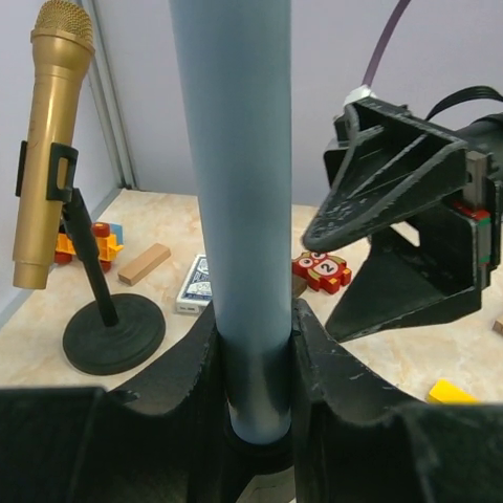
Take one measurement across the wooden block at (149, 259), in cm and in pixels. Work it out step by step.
Actual span: about 7.9 cm
Endpoints: (120, 281), (167, 247)
Span in pixels = sqrt((167 - 120)^2 + (281 - 247)^2) = 58 px
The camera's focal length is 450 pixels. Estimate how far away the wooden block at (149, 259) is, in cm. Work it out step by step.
Distance from the camera = focal length * actual span / span in pixels = 450 * 7.9 / 58 = 61.3 cm
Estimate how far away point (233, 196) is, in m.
0.08
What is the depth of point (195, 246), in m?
0.65
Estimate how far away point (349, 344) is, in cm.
49.9
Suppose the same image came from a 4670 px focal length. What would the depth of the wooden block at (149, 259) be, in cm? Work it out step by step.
Distance from the camera = focal length * actual span / span in pixels = 4670 * 7.9 / 58 = 636.1 cm
